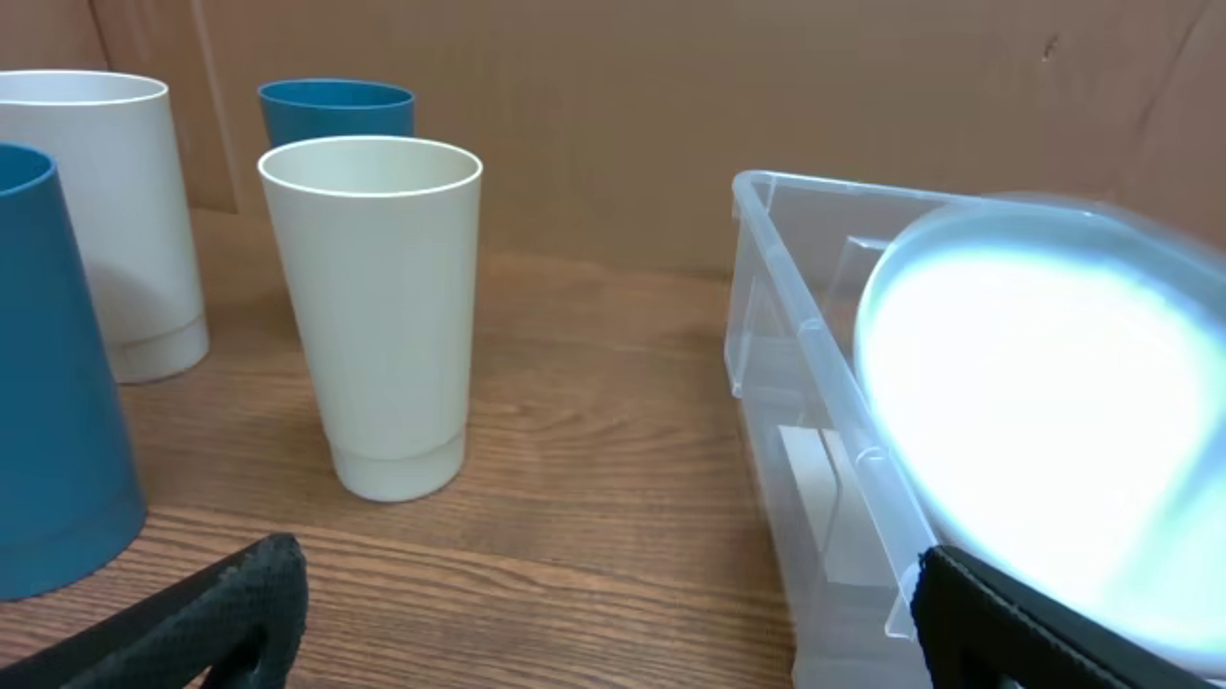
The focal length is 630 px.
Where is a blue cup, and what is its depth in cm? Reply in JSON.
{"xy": [368, 115], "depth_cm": 35.2}
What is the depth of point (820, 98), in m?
0.52
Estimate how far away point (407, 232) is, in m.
0.24
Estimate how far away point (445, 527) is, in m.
0.31
